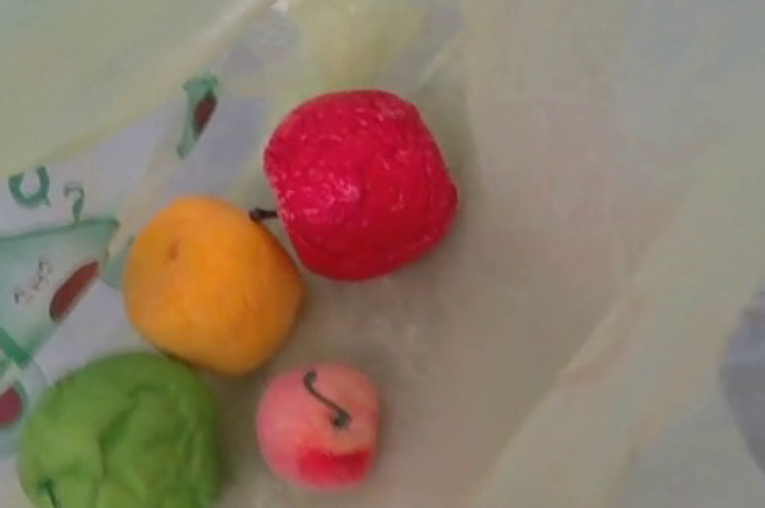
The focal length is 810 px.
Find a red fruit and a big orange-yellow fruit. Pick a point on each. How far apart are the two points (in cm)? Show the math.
Red fruit: at (364, 185), depth ≈ 25.6 cm
Big orange-yellow fruit: at (212, 283), depth ≈ 27.4 cm
Offset across the image ≈ 5.9 cm
Depth offset = 27.4 - 25.6 = 1.8 cm
Total distance = √(offset across the image² + depth offset²) = √(5.9² + 1.8²) = 6.2 cm
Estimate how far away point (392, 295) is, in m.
0.30
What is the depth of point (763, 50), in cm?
25.6
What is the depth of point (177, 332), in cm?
28.2
